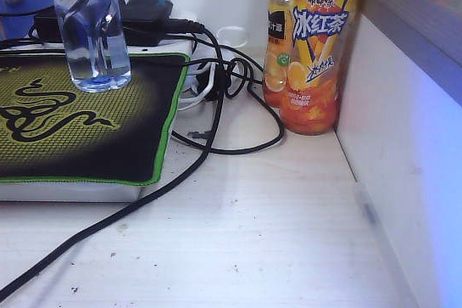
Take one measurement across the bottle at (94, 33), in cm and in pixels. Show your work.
True size: about 5.4 cm
Edge pixels: (62, 40), (122, 28)
Apparent size = sqrt((122 - 62)^2 + (40 - 28)^2) = 61 px
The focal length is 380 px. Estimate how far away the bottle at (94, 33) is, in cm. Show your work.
Depth = focal length * true size / apparent size = 380 * 5.4 / 61 = 33.6 cm
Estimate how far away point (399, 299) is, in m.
0.264
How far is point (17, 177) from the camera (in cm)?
26.6
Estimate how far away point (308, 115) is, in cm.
42.7
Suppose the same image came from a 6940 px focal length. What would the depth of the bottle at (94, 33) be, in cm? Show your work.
Depth = focal length * true size / apparent size = 6940 * 5.4 / 61 = 614.4 cm
